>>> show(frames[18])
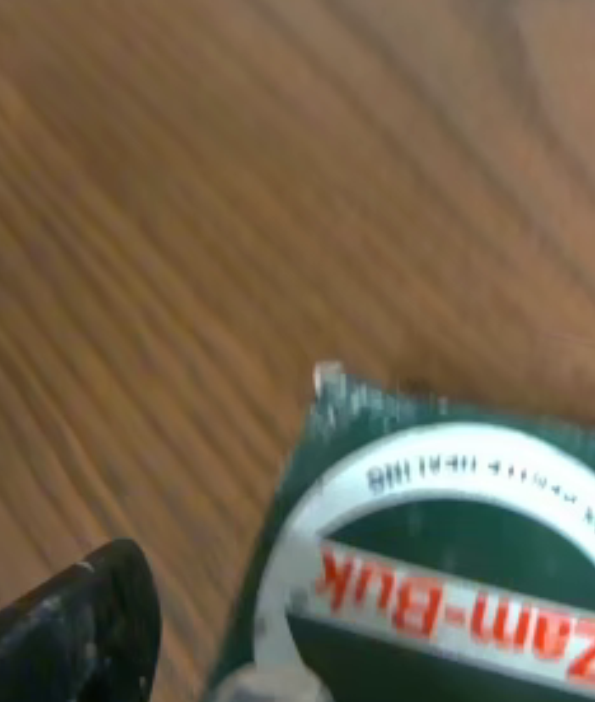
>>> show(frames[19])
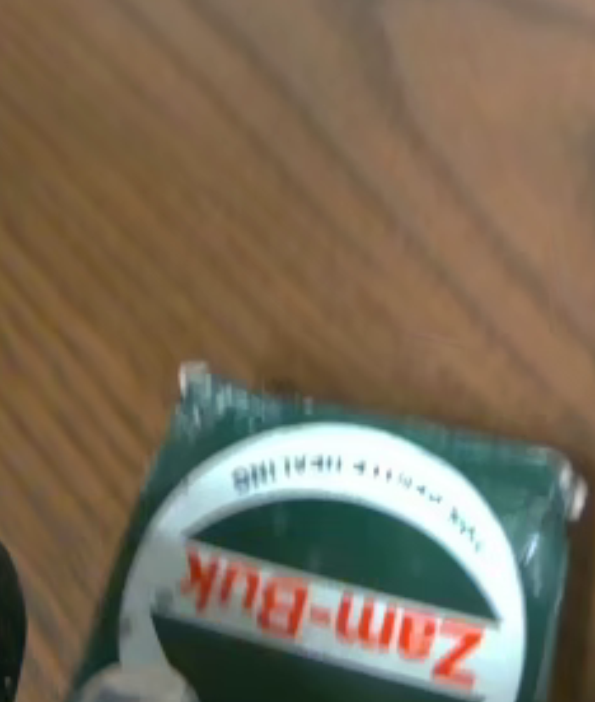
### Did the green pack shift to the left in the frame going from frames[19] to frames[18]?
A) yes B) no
B

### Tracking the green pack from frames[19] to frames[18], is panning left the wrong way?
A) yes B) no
A

